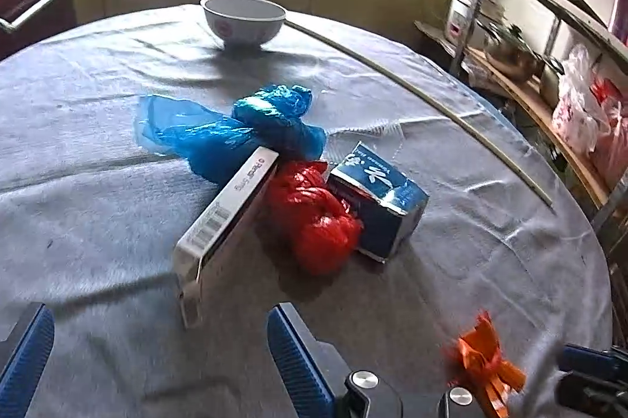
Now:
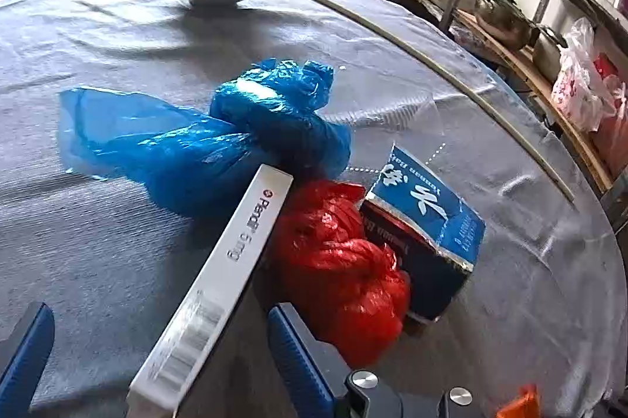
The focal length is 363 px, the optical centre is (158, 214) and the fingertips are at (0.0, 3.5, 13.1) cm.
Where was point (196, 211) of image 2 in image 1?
[217, 175]
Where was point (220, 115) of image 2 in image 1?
[236, 118]
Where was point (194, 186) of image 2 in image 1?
[217, 158]
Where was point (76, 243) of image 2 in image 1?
[139, 197]
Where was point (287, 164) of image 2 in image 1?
[277, 147]
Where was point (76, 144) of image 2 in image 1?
[147, 130]
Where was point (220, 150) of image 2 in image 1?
[234, 137]
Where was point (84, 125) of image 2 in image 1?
[153, 117]
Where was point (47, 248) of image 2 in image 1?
[119, 199]
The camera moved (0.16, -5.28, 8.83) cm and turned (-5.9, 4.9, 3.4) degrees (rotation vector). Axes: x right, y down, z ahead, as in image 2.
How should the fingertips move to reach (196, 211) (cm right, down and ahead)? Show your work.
Same point in image 1: (217, 175)
Lens distortion: small
With the camera's turn undone = (217, 175) rotated by (5.9, -4.9, -3.4) degrees = (183, 135)
Disparity in y = 135 - 211 = -76 px
Pixels from centre = 135 - 214 = -79 px
Depth = (focal length · move down - pixels from centre · move ahead) / disparity = (363 · (-5.28) - (-79) · 8.83) / (-76) = (-1916.64 - (-697.57)) / (-76) = -1219.07 / (-76) = 16.0 cm
Right of the camera = (x - centre x) · depth / focal length = (196 - 158) · 16.0 / 363 = 1.7 cm
Down from the camera = (y - centre y) · depth / focal length = (211 - 214) · 16.0 / 363 = -0.1 cm
Offset = (right, down, depth) - fingertips = (1.7, -0.1, 16.0) - (0.0, 3.5, 13.1) = (1.7, -3.6, 2.9) cm
Would the fingertips close on that exact spot? no
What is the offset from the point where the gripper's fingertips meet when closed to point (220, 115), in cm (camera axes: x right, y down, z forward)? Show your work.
Same point in image 1: (236, 118)
Lens distortion: too large to triangulate
Depth ≈ 16.2 cm
Right of the camera ≈ 2.9 cm
Down from the camera ≈ -4.6 cm
Offset = (right, down, depth) - fingertips = (2.9, -4.6, 16.2) - (0.0, 3.5, 13.1) = (2.9, -8.1, 3.1) cm
Would the fingertips close on that exact spot? no
